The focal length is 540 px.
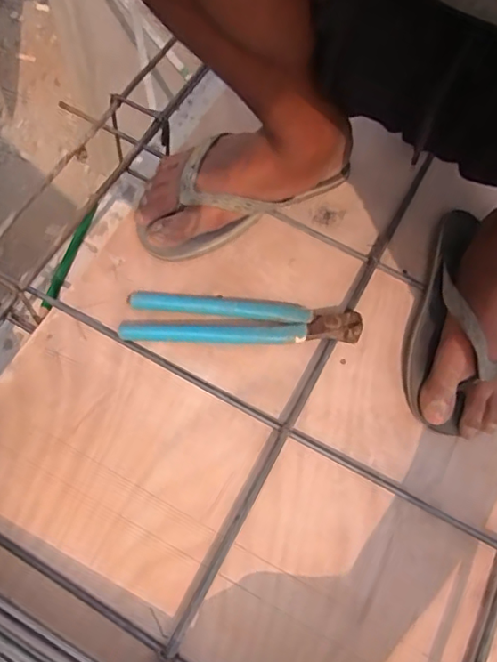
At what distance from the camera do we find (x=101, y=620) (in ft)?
1.315

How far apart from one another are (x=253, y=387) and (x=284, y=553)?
0.145 m

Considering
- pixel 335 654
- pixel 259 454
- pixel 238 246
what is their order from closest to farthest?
pixel 335 654 → pixel 259 454 → pixel 238 246

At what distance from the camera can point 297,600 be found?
0.422 metres

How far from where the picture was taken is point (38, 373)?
19.03 inches

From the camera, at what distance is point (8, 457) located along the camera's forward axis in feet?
1.474

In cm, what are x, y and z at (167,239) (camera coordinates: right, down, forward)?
(-7.9, -8.9, 53.3)

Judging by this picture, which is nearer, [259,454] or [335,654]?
[335,654]

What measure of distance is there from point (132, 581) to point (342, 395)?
24.2cm

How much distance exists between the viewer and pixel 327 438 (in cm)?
48.4

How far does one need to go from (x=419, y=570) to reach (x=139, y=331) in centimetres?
31.2

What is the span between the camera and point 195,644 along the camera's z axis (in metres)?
0.403

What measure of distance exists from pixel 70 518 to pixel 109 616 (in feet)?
0.266

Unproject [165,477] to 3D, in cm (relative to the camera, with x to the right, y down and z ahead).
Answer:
(-7.1, 12.4, 45.4)

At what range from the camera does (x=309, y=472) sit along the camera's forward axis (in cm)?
46.4

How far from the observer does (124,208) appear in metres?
0.660

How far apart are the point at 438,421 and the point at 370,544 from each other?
4.76 inches

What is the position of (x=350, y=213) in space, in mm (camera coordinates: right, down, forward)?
(109, -125, 590)

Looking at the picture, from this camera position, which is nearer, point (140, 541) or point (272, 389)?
point (140, 541)

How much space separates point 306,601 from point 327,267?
1.026ft

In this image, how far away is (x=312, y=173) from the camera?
54.4cm

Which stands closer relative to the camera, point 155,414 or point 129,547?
point 129,547

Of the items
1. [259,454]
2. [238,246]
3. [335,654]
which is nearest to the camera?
[335,654]
